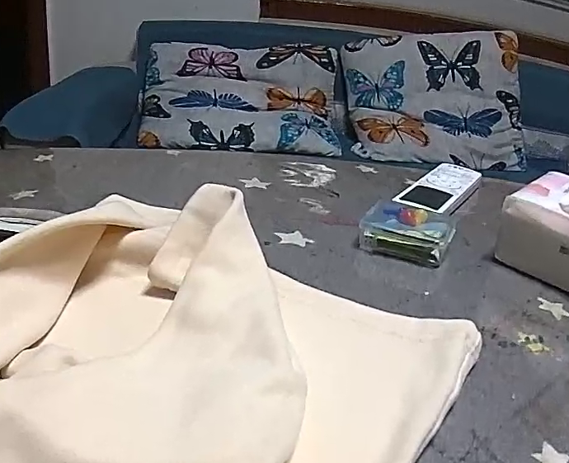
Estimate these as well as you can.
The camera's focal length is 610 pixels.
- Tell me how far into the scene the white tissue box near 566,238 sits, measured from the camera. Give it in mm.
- 416 millimeters
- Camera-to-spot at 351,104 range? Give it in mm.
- 2002 millimeters
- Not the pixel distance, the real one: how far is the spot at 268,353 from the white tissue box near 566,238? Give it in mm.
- 264 millimeters
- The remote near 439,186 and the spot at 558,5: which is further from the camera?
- The spot at 558,5
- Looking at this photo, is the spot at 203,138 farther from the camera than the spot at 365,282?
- Yes
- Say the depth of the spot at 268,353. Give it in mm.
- 273 millimeters
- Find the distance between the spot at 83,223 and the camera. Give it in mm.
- 343 millimeters
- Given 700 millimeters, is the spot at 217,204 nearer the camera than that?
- Yes
